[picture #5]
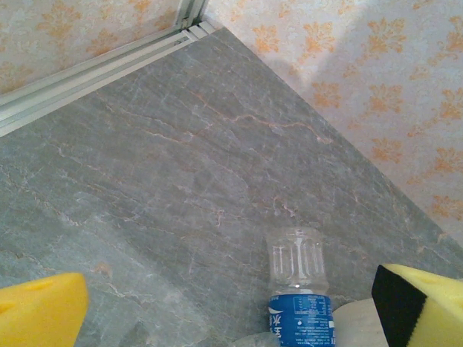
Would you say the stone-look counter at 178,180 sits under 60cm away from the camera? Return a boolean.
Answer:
true
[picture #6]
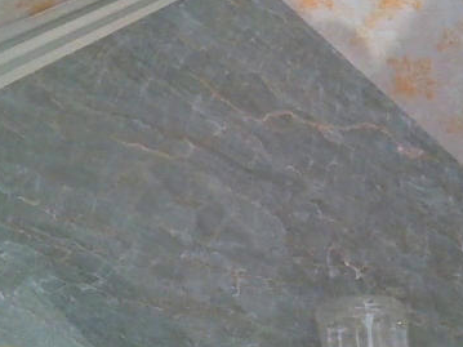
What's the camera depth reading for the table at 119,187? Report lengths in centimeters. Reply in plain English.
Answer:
The range from the camera to the table at 119,187 is 37.5cm.
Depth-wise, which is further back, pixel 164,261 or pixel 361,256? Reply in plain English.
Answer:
Of pixel 164,261 and pixel 361,256, the camera is farther from pixel 361,256.
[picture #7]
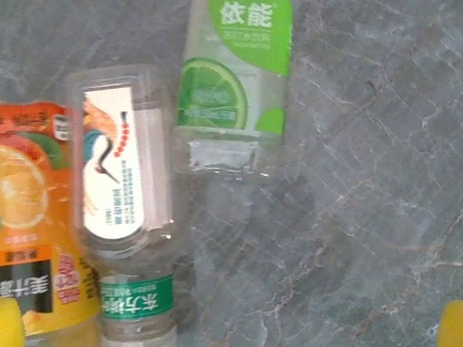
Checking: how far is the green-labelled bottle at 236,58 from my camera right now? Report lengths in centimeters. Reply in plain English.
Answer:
The green-labelled bottle at 236,58 lies at roughly 21.0cm from the camera.
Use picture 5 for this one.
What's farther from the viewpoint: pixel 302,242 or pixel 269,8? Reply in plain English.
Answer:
Between pixel 302,242 and pixel 269,8, the greater distance from the camera belongs to pixel 269,8.
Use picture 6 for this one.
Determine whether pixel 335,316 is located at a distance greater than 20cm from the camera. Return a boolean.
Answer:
true
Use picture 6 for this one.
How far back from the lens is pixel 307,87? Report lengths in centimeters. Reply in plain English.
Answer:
Pixel 307,87 has a depth from the camera of 51.2cm.
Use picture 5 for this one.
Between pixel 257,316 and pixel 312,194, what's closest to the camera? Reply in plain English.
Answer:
Depth-wise, of pixel 257,316 and pixel 312,194, the nearer is pixel 257,316.
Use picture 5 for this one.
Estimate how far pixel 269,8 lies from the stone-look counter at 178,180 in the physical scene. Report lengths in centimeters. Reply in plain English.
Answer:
The stone-look counter at 178,180 and pixel 269,8 sit about 33.0cm from each other.
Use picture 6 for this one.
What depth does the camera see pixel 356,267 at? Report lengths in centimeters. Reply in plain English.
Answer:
From where the picture was taken, pixel 356,267 is about 42.0cm away.
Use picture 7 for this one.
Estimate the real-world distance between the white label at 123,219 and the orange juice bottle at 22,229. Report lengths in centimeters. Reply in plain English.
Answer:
Measured in 3D, the distance from the white label at 123,219 to the orange juice bottle at 22,229 is 5.6cm.
